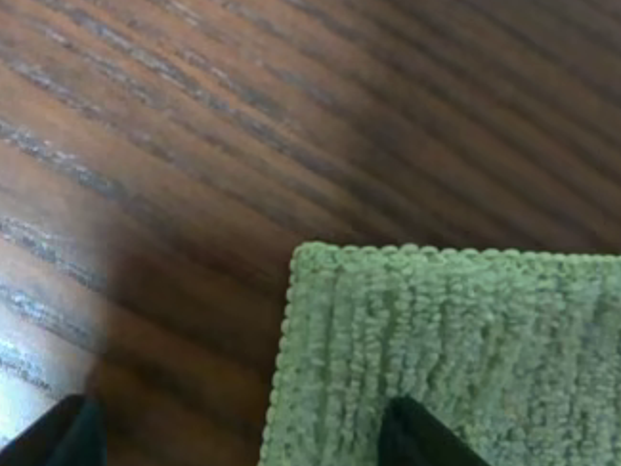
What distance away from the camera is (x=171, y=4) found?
0.313 ft

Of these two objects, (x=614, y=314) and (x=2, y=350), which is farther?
(x=614, y=314)

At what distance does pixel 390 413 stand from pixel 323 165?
0.130 feet

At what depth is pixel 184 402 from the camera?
99 millimetres

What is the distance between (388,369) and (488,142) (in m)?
0.042

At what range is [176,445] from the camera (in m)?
0.100

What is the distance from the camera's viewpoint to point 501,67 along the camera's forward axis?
0.359 feet

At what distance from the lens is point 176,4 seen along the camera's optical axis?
3.77 inches

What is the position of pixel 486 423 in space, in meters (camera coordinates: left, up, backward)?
(-0.029, -0.032, -0.109)

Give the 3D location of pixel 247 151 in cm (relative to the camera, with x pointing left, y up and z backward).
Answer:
(1.0, 1.3, -10.0)

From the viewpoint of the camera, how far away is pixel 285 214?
0.334ft

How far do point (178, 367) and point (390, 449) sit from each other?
0.035 meters

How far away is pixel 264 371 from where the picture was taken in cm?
10.2

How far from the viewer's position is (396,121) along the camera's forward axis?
0.105 metres

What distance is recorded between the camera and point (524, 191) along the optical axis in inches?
4.39

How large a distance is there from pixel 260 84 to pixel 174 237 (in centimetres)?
2.8

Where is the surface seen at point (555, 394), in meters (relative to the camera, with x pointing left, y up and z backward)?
(-0.041, -0.027, -0.111)

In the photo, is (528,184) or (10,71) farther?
(528,184)

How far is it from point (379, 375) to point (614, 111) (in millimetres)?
62
